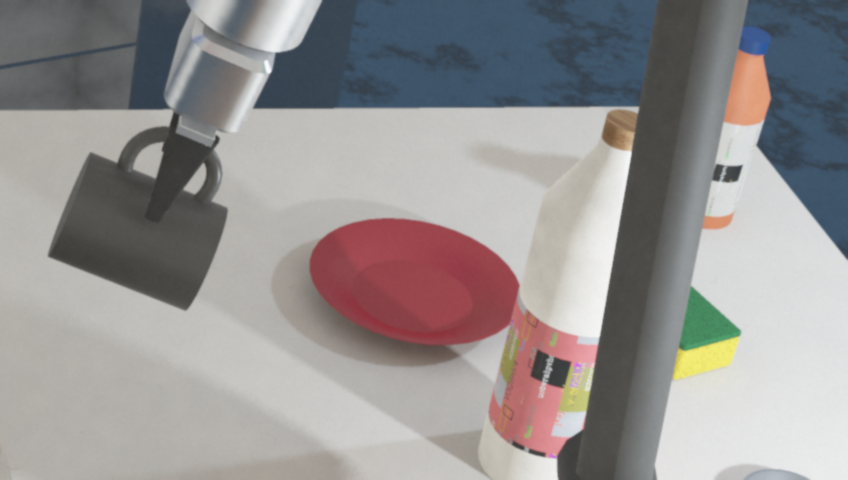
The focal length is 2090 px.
**Question:** Tell me the distance between the camera and the plate @ (414,281). Use m.
**Answer:** 1.79 m or so.

**Question:** Between the mug @ (133,241) and the bottle @ (558,313), what's closest to the camera?
**Answer:** That's the mug.

**Question:** Guess how far the spot at pixel (432,283) is from the lens. Use m.
**Answer:** The depth is 1.79 m.

**Question:** If I drew a straight line from the bottle @ (558,313) to the spot at pixel (576,457), how long would it be in m?
**Answer:** About 0.13 m, straight-line.

**Question:** For this image, is the camera closer to the spot at pixel (67,70) or not, when compared with the spot at pixel (576,457)? Yes or no?
**Answer:** no

**Question:** Which of these is closer to the viewer: the spot at pixel (663,390) or the spot at pixel (349,326)?
**Answer:** Going with the spot at pixel (663,390).

**Question:** Report the point-to-point distance between the spot at pixel (663,390) and the spot at pixel (642,188). Use m.
**Answer:** They're about 0.15 m apart.

**Question:** Depth estimate for the spot at pixel (642,188), please. Use m.
**Answer:** The camera is 1.25 m from the spot at pixel (642,188).

